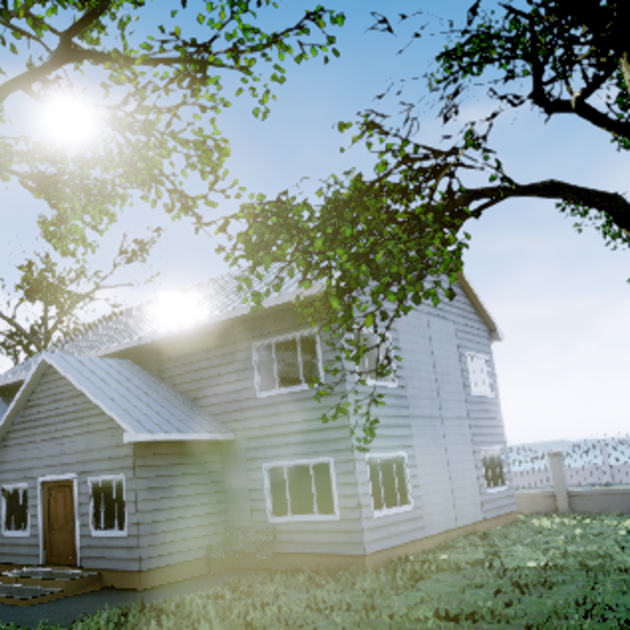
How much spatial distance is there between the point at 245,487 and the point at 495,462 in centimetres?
940

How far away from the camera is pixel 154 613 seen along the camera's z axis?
398 inches

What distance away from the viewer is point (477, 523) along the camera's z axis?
62.1 feet

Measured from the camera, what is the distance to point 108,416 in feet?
46.7

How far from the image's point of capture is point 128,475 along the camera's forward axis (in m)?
13.6

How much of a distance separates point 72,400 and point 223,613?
7338 millimetres

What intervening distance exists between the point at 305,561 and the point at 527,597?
208 inches

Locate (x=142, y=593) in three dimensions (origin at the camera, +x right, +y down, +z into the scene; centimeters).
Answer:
(-370, 599, 1276)

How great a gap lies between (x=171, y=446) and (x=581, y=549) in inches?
372

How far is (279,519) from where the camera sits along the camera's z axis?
48.6 feet

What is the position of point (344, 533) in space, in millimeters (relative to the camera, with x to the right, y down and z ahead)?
(584, 4832, 13852)

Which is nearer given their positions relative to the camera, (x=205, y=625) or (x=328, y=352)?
(x=205, y=625)

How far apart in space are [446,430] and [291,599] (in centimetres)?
850

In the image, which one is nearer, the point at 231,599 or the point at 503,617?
the point at 503,617

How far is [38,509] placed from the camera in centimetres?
1523

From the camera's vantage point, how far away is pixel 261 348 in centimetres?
1587

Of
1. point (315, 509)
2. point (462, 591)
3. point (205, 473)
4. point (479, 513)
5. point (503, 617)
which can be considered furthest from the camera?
point (479, 513)

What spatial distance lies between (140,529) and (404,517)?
6240mm

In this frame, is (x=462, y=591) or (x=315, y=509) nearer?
(x=462, y=591)

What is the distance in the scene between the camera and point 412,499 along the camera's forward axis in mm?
15822

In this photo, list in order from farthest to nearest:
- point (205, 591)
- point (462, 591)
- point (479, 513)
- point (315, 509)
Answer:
point (479, 513) → point (315, 509) → point (205, 591) → point (462, 591)

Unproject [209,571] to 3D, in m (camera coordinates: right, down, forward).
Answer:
(-2.55, 6.20, 14.62)

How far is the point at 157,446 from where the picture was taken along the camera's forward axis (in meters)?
14.2
